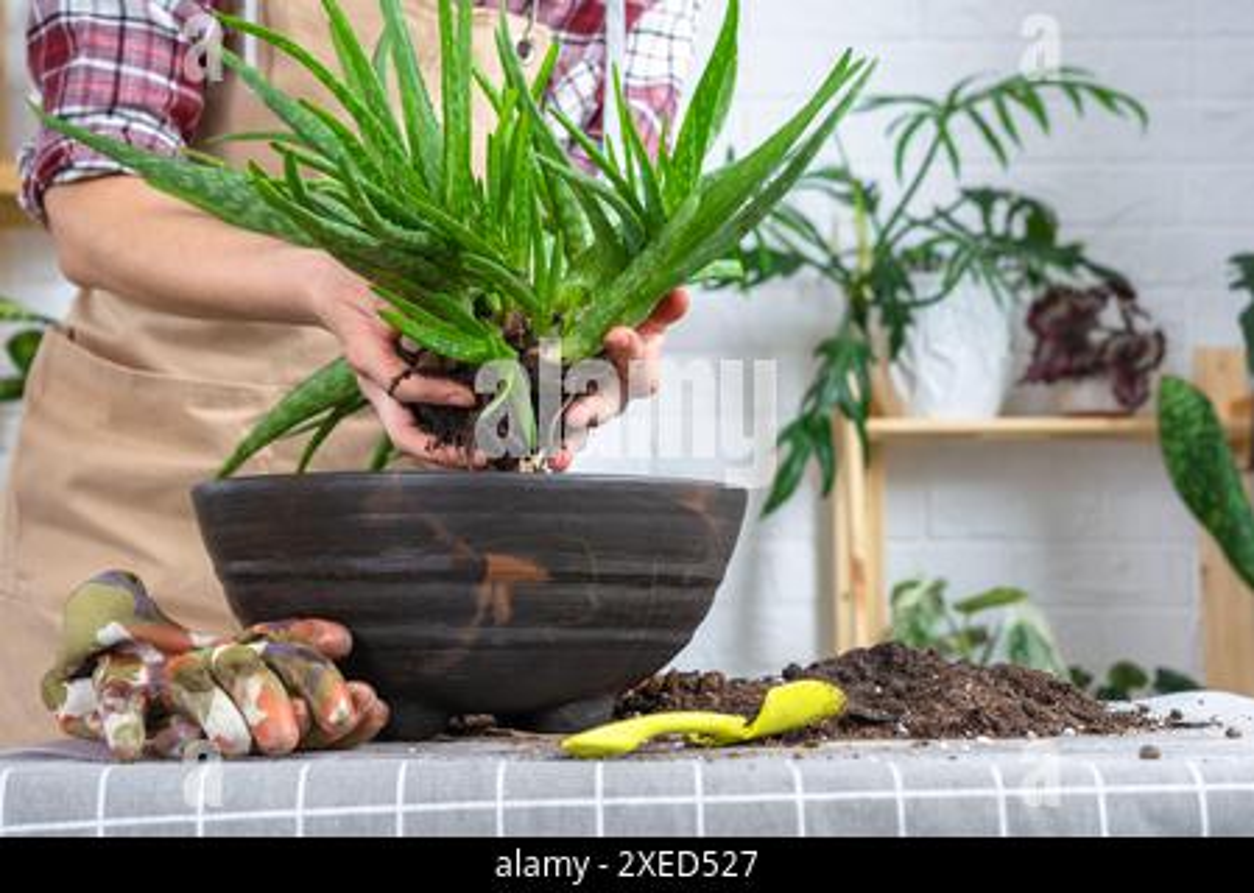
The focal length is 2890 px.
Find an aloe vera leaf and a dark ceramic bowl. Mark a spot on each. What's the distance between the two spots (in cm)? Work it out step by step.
Aloe vera leaf: at (713, 216), depth ≈ 164.6 cm
Dark ceramic bowl: at (478, 584), depth ≈ 161.9 cm
Gap across the image ≈ 24.7 cm
Depth gap = 164.6 - 161.9 = 2.7 cm
Total distance = √(gap across the image² + depth gap²) = √(24.7² + 2.7²) = 24.8 cm
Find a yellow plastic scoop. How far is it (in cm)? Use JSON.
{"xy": [716, 726], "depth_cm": 156.3}
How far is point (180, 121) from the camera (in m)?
2.297
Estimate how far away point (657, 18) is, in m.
2.462
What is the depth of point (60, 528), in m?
2.445
